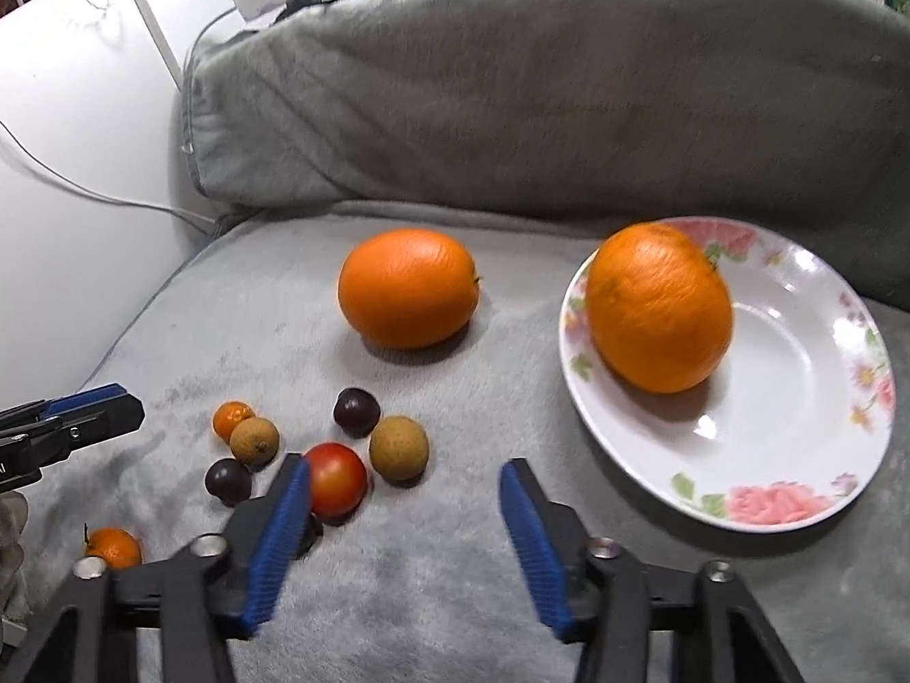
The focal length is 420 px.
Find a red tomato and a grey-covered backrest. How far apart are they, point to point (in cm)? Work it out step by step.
Red tomato: pixel (339, 477), depth ≈ 16.9 cm
Grey-covered backrest: pixel (540, 74), depth ≈ 18.2 cm
Difference across the image ≈ 22.8 cm
Depth difference = 18.2 - 16.9 = 1.3 cm
Straight-line distance = √(difference across the image² + depth difference²) = √(22.8² + 1.3²) = 22.8 cm
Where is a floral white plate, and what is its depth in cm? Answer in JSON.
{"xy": [756, 458], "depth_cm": 12.2}
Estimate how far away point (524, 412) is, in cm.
18.6
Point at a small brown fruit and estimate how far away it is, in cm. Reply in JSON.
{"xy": [256, 440], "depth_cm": 20.4}
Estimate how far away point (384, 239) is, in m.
0.212
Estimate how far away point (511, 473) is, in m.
0.105
